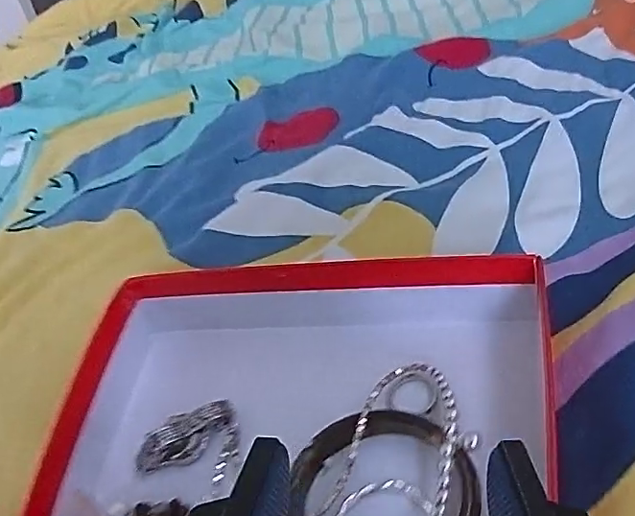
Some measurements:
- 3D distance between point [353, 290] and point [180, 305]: 4 inches
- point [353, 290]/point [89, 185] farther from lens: Point [89, 185]
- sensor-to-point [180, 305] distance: 12 inches
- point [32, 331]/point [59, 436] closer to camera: Point [59, 436]
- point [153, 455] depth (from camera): 10 inches
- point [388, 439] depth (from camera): 9 inches
